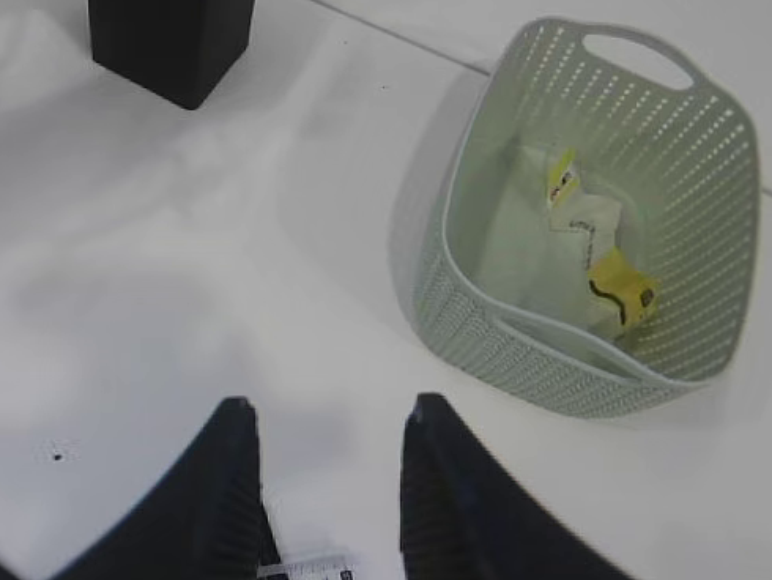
**Under 65 centimeters from my fingertips to the black pen holder near 174,2? True or false?**
True.

**What's the forward offset of the basket near 459,319 from the fingertips along the tool axis (cm)? Just the number.**
22.4

**Tell me which way, left or right, the TCP should go for the basket near 459,319.**
right

